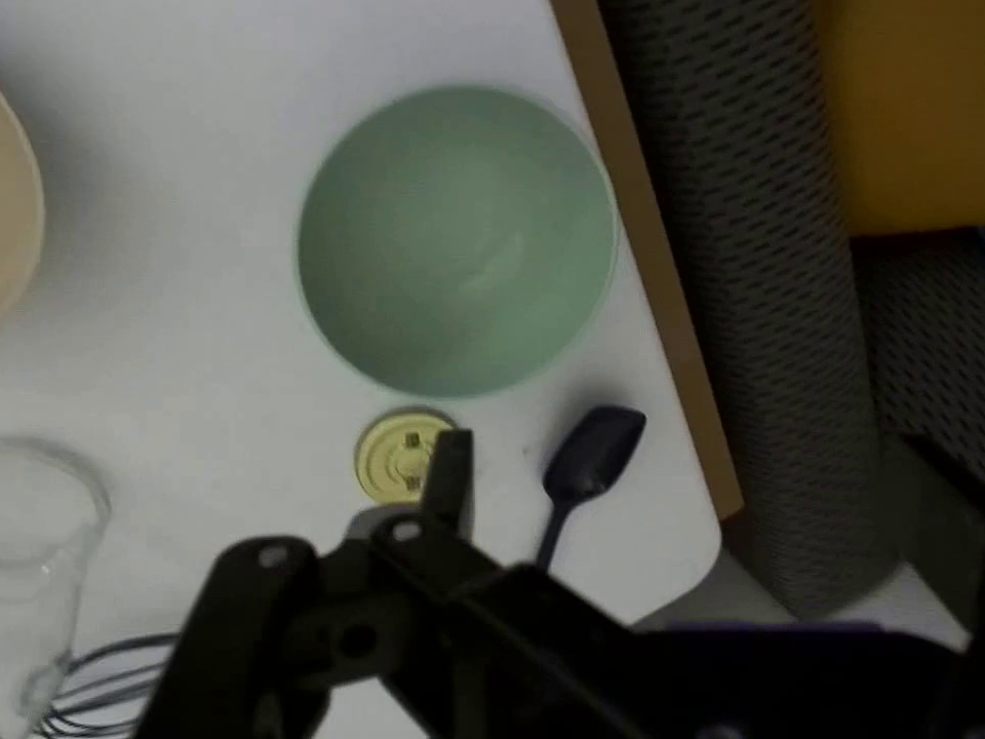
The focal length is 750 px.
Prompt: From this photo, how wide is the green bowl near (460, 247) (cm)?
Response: 14.6 centimetres wide.

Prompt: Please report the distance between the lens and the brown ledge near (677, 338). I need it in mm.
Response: 534 millimetres, roughly.

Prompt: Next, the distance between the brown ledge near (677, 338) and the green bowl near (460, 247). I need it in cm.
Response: Just about 19.9 centimetres.

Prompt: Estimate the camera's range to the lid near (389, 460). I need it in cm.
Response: Roughly 44.5 centimetres from the viewpoint.

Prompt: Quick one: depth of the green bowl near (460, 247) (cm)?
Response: It's 39.9 centimetres away.

